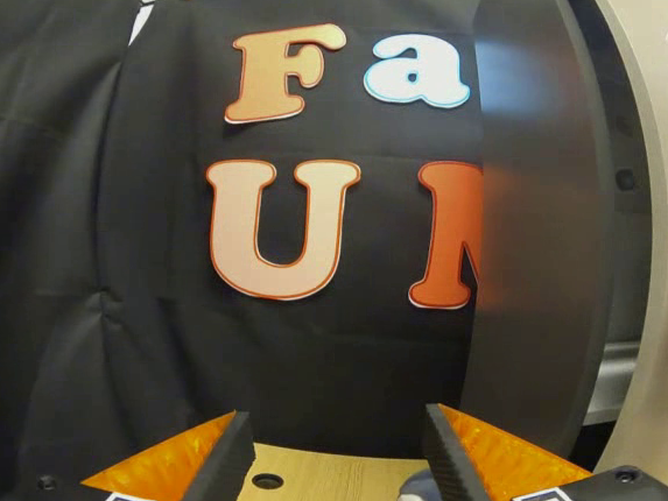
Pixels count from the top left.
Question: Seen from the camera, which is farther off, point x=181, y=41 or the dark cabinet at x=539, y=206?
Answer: point x=181, y=41

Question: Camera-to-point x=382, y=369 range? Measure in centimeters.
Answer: 68.7 cm

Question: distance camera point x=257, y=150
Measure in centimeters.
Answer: 73.5 cm

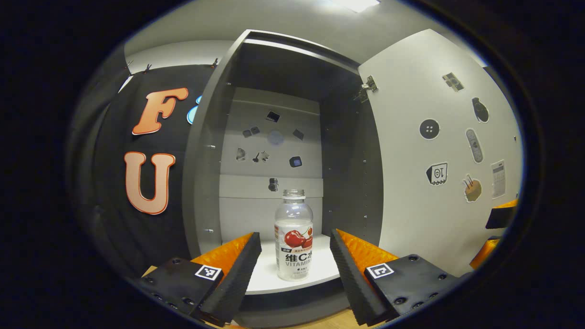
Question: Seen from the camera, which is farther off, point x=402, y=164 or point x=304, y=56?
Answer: point x=304, y=56

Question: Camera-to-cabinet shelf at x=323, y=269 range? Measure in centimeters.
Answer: 23.8 cm

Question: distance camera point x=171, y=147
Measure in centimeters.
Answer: 50.5 cm

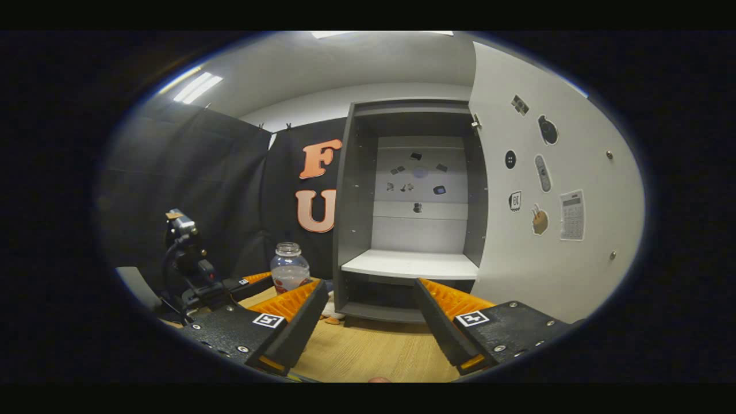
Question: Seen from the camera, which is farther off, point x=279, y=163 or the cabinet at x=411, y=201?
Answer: point x=279, y=163

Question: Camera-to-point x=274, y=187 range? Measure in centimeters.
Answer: 106.0 cm

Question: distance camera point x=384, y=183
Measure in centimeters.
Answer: 75.7 cm

